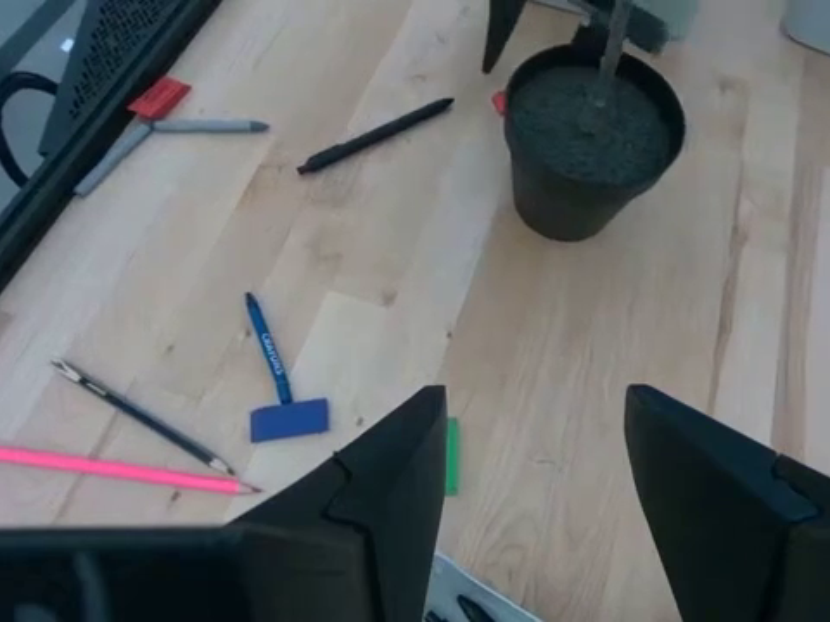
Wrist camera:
Aiming the tool tip at the dark thin stick @ <139, 415> without moving forward requires 23.3 cm left and 12.4 cm down.
Distance from the claw tips to the blue stick @ <263, 339> is estimated at 31.4 cm.
Distance from the claw tips to the pink pencil @ <104, 467> is estimated at 34.5 cm.
The lateral shift required before the jaws line up with the blue eraser @ <287, 420> is 14.0 cm left.
In end-effector coordinates, the vertical delta from the gripper's pointing axis to the blue eraser @ <287, 420> is 13.1 cm down.
